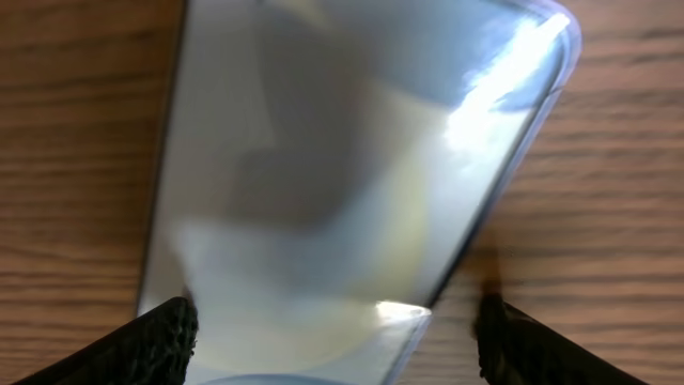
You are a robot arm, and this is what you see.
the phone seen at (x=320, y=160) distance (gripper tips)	0.043 meters
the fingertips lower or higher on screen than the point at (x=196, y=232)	lower
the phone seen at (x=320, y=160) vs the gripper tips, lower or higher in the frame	higher
